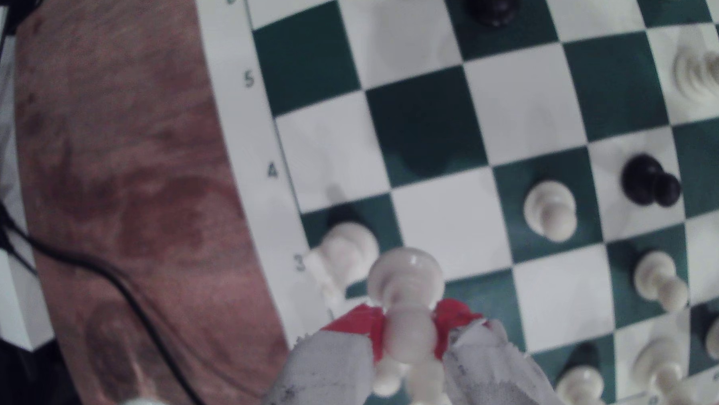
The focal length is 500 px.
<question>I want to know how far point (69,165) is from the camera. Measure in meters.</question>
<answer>About 0.223 m from the camera.</answer>
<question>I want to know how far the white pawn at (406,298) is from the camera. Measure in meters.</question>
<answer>About 0.111 m from the camera.</answer>
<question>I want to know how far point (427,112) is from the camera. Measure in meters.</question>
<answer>About 0.174 m from the camera.</answer>
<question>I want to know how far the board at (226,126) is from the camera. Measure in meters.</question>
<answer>About 0.194 m from the camera.</answer>
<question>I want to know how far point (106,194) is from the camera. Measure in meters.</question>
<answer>About 0.218 m from the camera.</answer>
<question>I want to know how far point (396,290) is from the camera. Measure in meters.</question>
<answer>About 0.114 m from the camera.</answer>
